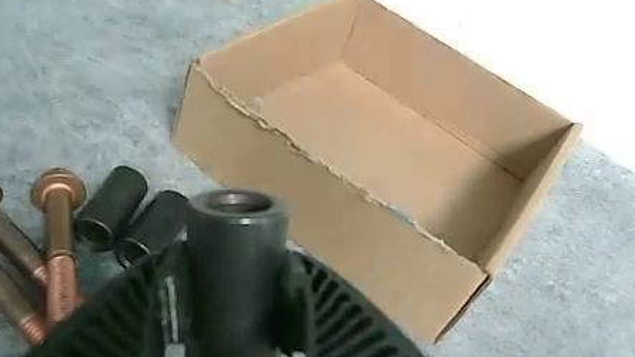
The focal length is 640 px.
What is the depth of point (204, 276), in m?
0.113
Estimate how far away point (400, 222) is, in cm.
24.5
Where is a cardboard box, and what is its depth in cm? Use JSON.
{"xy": [413, 163], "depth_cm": 35.4}
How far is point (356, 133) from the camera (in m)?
0.358
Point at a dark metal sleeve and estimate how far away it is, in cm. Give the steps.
Pixel: (234, 227)
Edges: (190, 293), (278, 297)
Apparent size = √((278 - 190)² + (297 - 293)²) = 88 px
True size ≈ 1.6 cm
Depth = focal length × true size / apparent size = 640 × 1.6 / 88 = 11.6 cm
